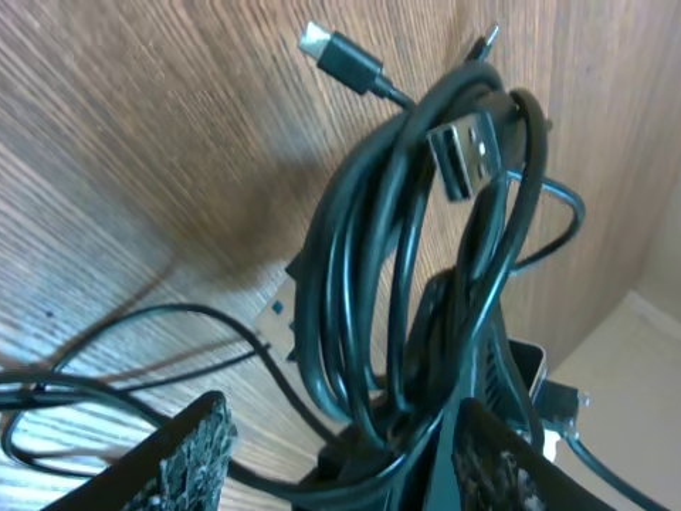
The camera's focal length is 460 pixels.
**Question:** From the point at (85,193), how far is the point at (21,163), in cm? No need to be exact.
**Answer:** 2 centimeters

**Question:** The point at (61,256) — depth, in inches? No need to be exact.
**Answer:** 6 inches

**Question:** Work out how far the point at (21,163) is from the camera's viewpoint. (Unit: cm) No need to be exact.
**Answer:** 13 centimeters

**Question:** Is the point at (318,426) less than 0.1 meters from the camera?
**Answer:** nope

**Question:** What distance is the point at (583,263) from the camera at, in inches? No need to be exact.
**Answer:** 20 inches

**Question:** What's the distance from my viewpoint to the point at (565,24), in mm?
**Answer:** 252 millimeters

